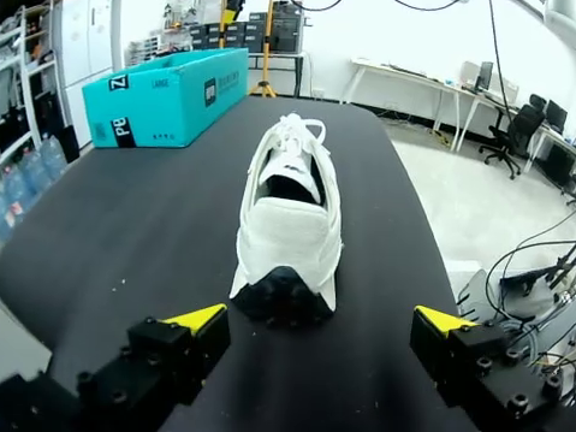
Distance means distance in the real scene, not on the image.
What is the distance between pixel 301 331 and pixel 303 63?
10.488ft

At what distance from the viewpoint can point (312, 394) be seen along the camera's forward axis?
0.155 meters

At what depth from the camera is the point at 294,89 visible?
2988 millimetres

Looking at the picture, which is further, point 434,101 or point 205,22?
point 434,101

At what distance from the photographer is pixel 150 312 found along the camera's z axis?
0.198 metres

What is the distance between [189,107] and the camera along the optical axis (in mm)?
418

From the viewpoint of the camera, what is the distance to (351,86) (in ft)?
9.148

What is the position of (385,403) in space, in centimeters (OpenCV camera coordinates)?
(7.1, 14.6, 14.6)

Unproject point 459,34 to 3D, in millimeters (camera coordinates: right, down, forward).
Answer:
(2044, -2322, 1988)

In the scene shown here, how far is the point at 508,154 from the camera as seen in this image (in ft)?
7.882

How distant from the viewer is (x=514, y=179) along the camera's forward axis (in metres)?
2.144

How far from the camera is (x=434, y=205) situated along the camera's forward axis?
1.633 meters

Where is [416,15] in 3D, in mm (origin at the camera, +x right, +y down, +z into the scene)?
(1429, -2430, 2006)

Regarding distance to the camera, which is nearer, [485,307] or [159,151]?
[159,151]

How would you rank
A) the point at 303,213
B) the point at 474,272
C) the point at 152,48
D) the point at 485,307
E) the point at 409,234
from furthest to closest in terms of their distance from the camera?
the point at 152,48 → the point at 474,272 → the point at 485,307 → the point at 409,234 → the point at 303,213

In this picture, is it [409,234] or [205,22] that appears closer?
[409,234]

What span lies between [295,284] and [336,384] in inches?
3.59

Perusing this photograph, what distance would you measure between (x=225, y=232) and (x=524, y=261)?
192.4 cm

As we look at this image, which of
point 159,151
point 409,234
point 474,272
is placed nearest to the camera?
point 409,234

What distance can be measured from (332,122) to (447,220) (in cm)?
140.2

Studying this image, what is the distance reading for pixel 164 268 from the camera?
23.7 centimetres

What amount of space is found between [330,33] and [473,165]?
7.460 feet

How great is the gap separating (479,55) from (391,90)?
4.600ft
